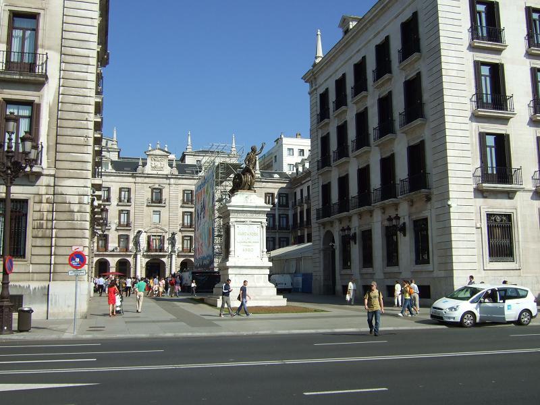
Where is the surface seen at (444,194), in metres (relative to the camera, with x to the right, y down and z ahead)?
(9.34, -0.42, 28.67)

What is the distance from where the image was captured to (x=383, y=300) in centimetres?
3391

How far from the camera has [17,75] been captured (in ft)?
78.2

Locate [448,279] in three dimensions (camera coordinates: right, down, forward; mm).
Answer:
(9277, 3981, 27828)

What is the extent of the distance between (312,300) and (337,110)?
1503cm

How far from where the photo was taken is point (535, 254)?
29.5 m

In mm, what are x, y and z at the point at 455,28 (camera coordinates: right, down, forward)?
(10401, -9759, 29953)

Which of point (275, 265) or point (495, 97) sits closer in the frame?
point (495, 97)

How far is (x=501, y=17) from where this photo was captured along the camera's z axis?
101 feet

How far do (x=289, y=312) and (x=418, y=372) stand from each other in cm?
1626

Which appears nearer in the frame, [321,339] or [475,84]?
[321,339]

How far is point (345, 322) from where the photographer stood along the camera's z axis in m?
21.9

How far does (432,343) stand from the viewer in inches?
587

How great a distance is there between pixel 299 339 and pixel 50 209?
13.6 meters

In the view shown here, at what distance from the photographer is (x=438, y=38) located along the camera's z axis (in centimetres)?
2958

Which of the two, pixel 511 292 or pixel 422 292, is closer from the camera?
pixel 511 292

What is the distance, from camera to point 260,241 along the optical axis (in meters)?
29.6

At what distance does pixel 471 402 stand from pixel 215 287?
25.5 meters

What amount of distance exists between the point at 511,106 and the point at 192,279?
31929 mm

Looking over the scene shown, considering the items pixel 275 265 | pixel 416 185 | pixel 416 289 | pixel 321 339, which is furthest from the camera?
pixel 275 265

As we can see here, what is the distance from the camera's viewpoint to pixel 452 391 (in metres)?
8.34

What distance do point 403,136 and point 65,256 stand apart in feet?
68.4

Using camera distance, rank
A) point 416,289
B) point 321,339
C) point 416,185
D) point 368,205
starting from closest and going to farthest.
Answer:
point 321,339 < point 416,289 < point 416,185 < point 368,205
